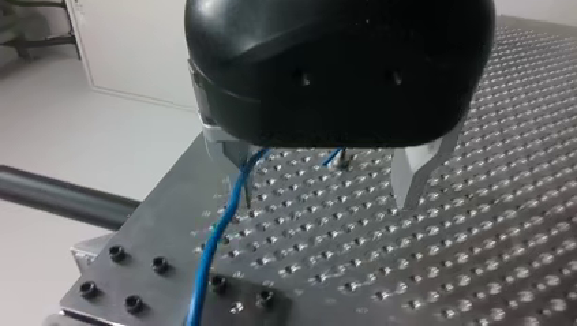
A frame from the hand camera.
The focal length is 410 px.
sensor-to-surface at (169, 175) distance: 34 cm
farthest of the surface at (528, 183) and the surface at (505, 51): the surface at (505, 51)
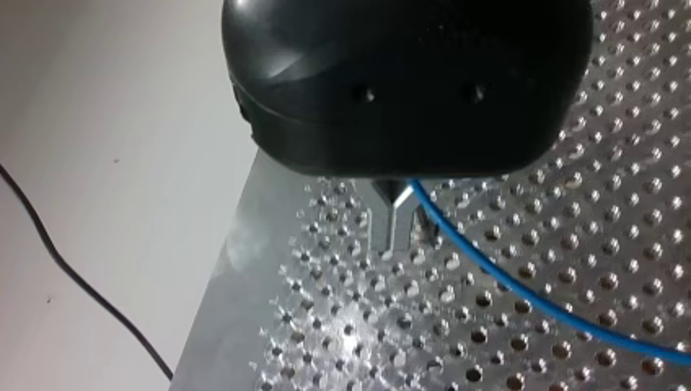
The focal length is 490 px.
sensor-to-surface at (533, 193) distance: 29 cm
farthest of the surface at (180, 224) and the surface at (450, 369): the surface at (180, 224)
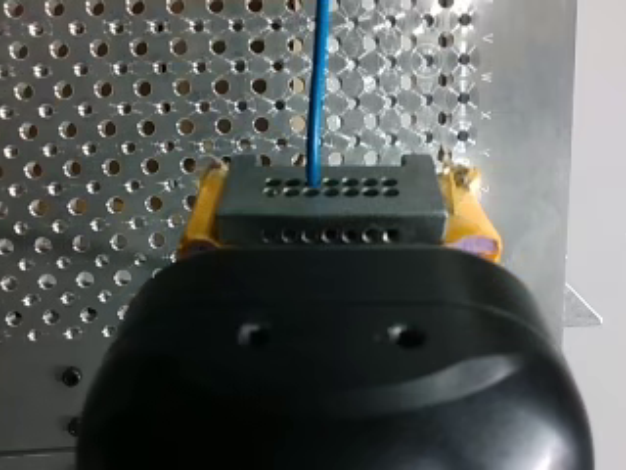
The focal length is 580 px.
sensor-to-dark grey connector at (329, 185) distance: 12 cm
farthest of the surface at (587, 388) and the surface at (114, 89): the surface at (587, 388)
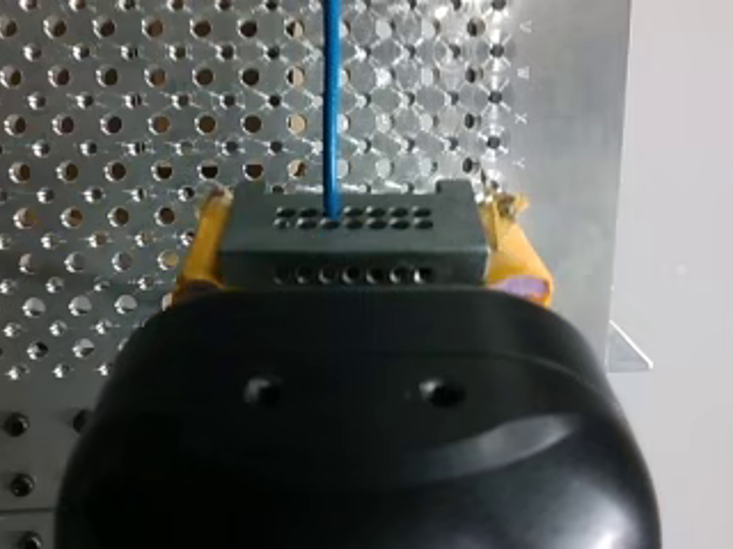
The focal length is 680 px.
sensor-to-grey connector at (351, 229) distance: 11 cm
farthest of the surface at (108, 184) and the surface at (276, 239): the surface at (108, 184)
